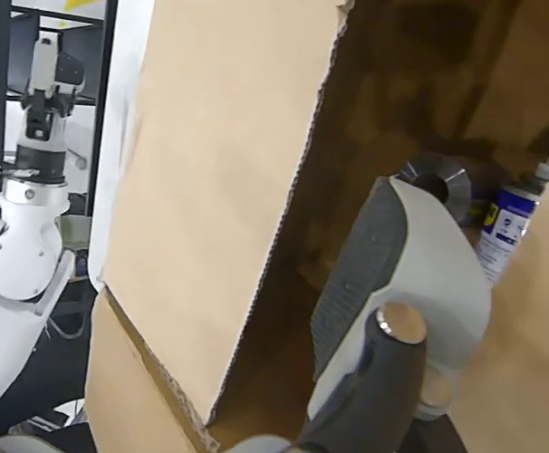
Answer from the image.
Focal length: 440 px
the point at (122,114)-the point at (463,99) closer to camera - the point at (463,99)
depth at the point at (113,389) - 26 cm
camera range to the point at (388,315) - 8 cm
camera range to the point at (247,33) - 16 cm
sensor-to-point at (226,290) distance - 19 cm
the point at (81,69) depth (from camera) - 49 cm
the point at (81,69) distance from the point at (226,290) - 43 cm
